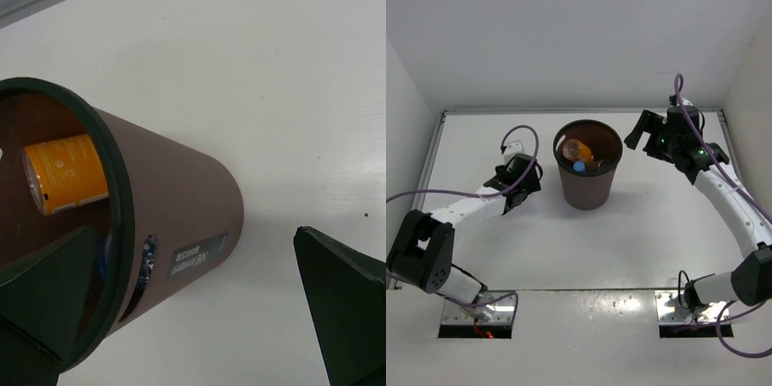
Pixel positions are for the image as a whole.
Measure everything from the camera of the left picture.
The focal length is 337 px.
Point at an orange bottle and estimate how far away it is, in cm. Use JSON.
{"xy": [67, 176], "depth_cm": 27.7}
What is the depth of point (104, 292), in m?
0.182
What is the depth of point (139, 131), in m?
0.249
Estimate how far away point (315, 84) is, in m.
0.369
